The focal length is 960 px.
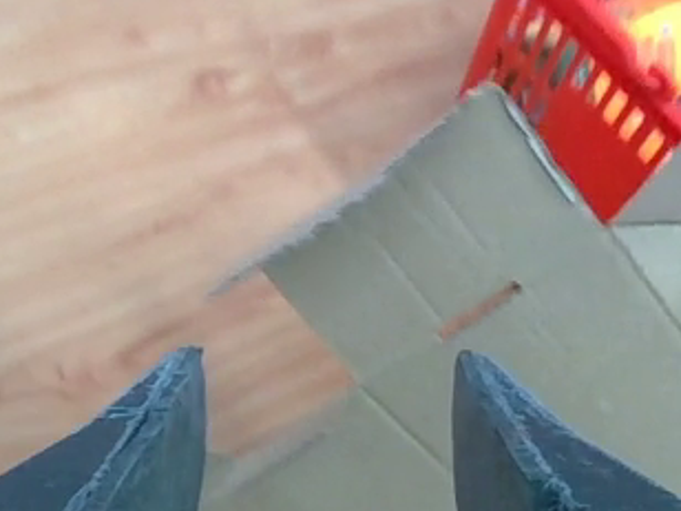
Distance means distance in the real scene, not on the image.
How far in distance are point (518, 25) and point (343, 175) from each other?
0.641 feet

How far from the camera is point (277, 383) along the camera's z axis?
0.640m

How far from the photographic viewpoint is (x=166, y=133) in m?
0.734

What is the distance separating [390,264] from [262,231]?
1.474ft

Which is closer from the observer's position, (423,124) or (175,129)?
(175,129)

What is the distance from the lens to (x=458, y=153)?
0.259m

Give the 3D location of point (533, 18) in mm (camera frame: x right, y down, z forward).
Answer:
(127, -156, 630)

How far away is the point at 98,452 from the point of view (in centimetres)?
10.0

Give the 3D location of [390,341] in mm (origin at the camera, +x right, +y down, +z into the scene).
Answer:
(14, 24, 272)

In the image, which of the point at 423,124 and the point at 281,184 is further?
the point at 423,124

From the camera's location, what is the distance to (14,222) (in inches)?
25.38

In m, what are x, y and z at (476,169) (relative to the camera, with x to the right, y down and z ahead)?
(0.037, -0.023, 0.260)

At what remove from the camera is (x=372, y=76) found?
33.37 inches

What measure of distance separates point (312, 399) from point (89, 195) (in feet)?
0.703

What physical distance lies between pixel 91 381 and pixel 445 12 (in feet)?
1.746

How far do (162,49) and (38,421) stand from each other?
13.49 inches

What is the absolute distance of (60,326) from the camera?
61.3cm

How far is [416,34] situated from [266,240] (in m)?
0.306

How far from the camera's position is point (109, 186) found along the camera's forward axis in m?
0.687

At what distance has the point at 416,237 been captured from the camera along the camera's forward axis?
0.863 ft
